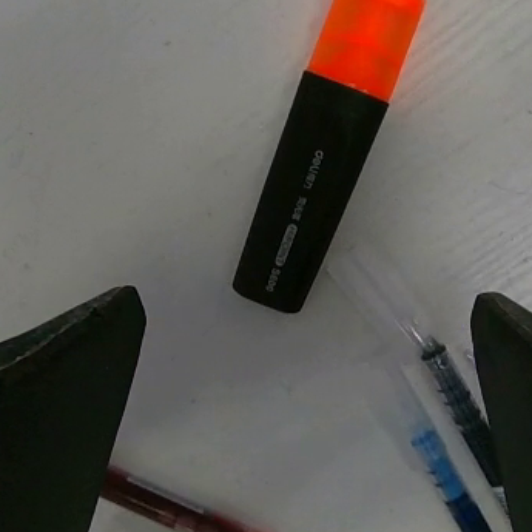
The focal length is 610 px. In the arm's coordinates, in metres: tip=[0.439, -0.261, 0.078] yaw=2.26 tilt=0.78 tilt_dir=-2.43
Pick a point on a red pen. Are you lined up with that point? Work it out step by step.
Red pen: at (193, 515)
Going straight down, the gripper lands at: (313, 275)
Gap right in the image ~ -0.043 m
Gap up in the image ~ -0.089 m
Image right, in the arm's axes = (cos(yaw), sin(yaw)) = (cos(2.26), sin(2.26)) = (-0.636, 0.772)
Image up, in the arm's axes = (-sin(yaw), cos(yaw)) = (-0.772, -0.636)
Move = gap right * image right + gap up * image up = -0.043 * (-0.636, 0.772) + (-0.089) * (-0.772, -0.636) = (0.096, 0.023) m
New position = tip + move = (0.439, -0.261) + (0.096, 0.023) = (0.535, -0.238) m
Length of the move = sqrt(0.096**2 + 0.023**2) = 0.099 m
Lined up (within 0.02 m)? 0.099 >= 0.02, so no
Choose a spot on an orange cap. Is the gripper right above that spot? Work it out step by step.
Orange cap: at (369, 34)
Going straight down, the gripper lands at: (313, 275)
Gap right in the image ~ 0.017 m
Gap up in the image ~ 0.072 m
Image right, in the arm's axes = (cos(yaw), sin(yaw)) = (cos(2.26), sin(2.26)) = (-0.636, 0.772)
Image up, in the arm's axes = (-sin(yaw), cos(yaw)) = (-0.772, -0.636)
Move = gap right * image right + gap up * image up = 0.017 * (-0.636, 0.772) + 0.072 * (-0.772, -0.636) = (-0.066, -0.033) m
New position = tip + move = (0.439, -0.261) + (-0.066, -0.033) = (0.373, -0.294) m
Length of the move = sqrt((-0.066)**2 + (-0.033)**2) = 0.074 m
Lined up (within 0.02 m)? 0.074 >= 0.02, so no
